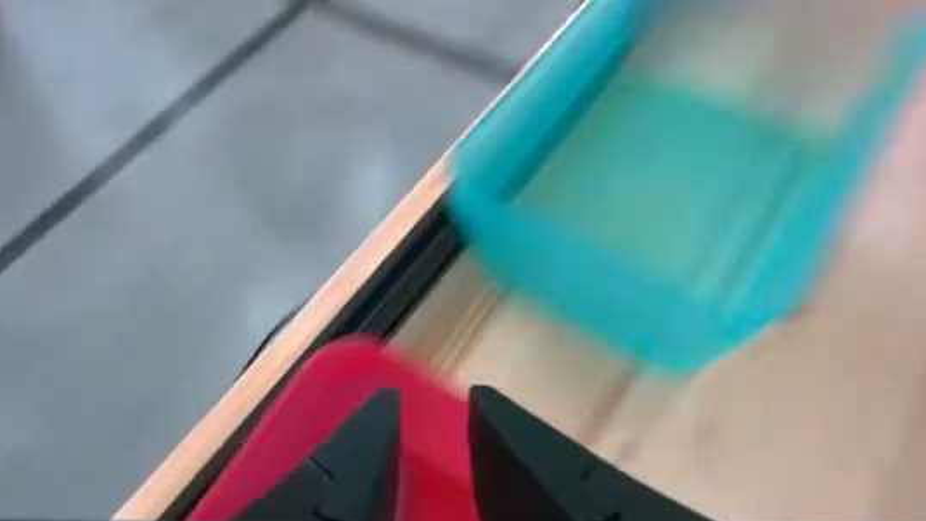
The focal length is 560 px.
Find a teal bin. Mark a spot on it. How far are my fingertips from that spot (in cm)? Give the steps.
Where the fingertips would meet: pixel (441, 415), depth ≈ 11.0 cm
Teal bin: pixel (660, 163), depth ≈ 28.2 cm
Ahead = object depth - fingertip depth = 28.2 - 11.0 = 17.2 cm
Right of the fingertips ≈ 12.7 cm
Down from the fingertips ≈ -9.7 cm
Total distance = √(ahead² + right² + down²) = √(17.2² + 12.7² + (-9.7)²) = 23.5 cm
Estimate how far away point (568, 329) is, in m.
0.246
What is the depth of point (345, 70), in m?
1.676
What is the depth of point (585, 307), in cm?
22.7
